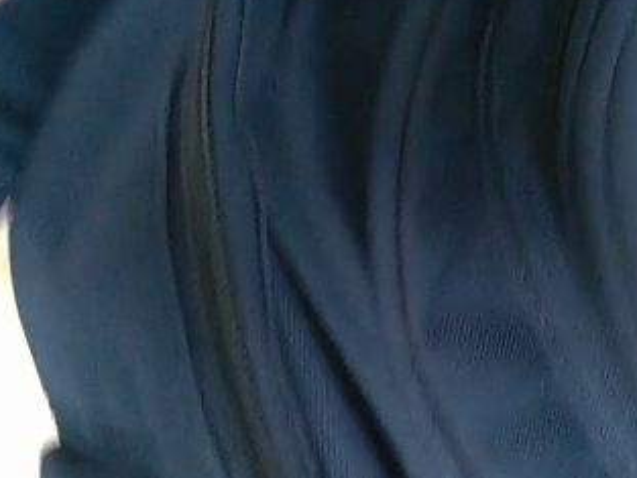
<question>how far apart the point at [361, 470] and the point at [186, 344]
Report lengths in centimeters. Roughly is fine. Spell it out.</question>
<answer>Four centimetres</answer>
<question>For the log: distance between the point at [220, 470] and the point at [33, 265] in centimeters? Roughly is fine. Spell it out.</question>
<answer>Six centimetres</answer>
<question>What's the distance from my viewpoint to the point at [220, 470] in centimeters? Roughly is fine. Spell it out.</question>
<answer>Sixteen centimetres</answer>
<question>Depth reading at the point at [33, 265] in centimeters? Roughly is fine. Spell it out.</question>
<answer>Eighteen centimetres</answer>
